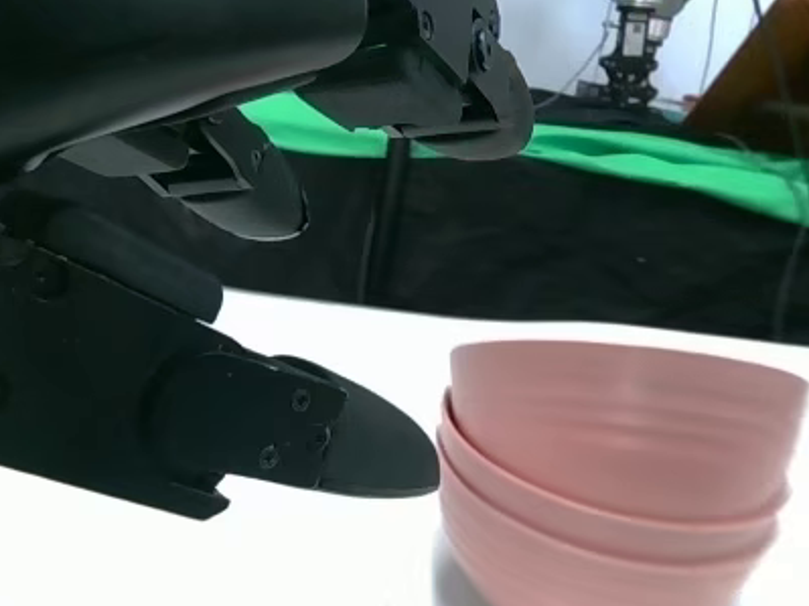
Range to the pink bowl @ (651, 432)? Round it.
Estimated at 23 centimeters.
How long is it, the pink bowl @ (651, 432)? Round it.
I make the pink bowl @ (651, 432) about 10 centimeters.
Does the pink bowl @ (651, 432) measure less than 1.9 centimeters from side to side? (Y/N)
N
